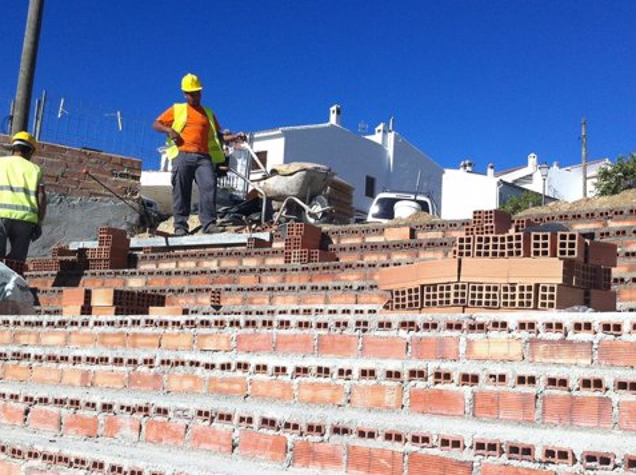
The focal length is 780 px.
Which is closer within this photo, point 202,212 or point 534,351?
point 534,351

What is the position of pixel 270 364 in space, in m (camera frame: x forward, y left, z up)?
(3.77, 0.23, -0.62)

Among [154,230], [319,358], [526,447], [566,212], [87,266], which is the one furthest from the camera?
[154,230]

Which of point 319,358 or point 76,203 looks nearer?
point 319,358

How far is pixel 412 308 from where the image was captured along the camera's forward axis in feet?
13.4

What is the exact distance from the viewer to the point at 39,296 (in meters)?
7.90

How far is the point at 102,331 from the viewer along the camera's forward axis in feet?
15.8

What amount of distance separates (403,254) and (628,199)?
530cm

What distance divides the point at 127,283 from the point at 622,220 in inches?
187

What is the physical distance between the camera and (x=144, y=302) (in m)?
5.98

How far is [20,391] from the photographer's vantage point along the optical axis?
464 cm

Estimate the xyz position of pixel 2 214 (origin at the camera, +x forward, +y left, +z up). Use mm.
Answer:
(7731, 3081, 227)

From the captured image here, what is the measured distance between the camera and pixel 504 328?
319cm

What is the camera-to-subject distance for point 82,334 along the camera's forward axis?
4.96 meters

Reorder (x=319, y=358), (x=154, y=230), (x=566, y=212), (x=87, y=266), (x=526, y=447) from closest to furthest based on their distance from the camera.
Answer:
(x=526, y=447), (x=319, y=358), (x=566, y=212), (x=87, y=266), (x=154, y=230)

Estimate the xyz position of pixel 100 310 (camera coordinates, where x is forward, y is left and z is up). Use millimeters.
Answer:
(5583, 1537, -515)

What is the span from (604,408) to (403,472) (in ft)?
2.55

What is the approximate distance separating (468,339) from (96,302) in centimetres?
326

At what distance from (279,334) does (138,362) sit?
3.22 ft

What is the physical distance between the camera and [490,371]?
308 centimetres

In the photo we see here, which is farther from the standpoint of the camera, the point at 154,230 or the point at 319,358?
the point at 154,230

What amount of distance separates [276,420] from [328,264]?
348 cm

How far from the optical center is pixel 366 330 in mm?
3587
